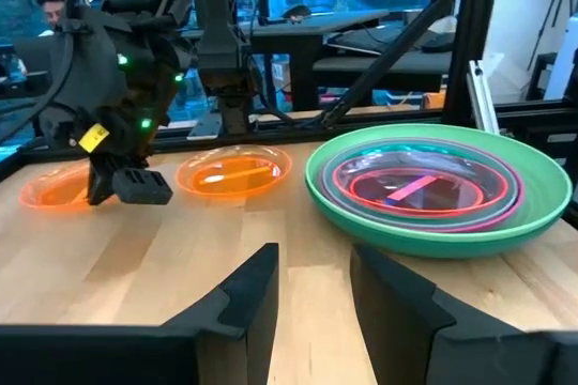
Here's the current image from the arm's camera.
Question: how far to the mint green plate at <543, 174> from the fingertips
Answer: Around 33.4 centimetres.

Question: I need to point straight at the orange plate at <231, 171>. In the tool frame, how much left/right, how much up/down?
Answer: Left by 8.1 centimetres, then down by 7.9 centimetres.

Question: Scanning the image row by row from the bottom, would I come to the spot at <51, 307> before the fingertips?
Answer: Yes.

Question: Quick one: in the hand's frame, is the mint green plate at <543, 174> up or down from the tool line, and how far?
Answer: Down by 3.9 centimetres.

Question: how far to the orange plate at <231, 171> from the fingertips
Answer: Around 39.1 centimetres.

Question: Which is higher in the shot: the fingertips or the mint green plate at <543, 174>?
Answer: The mint green plate at <543, 174>.

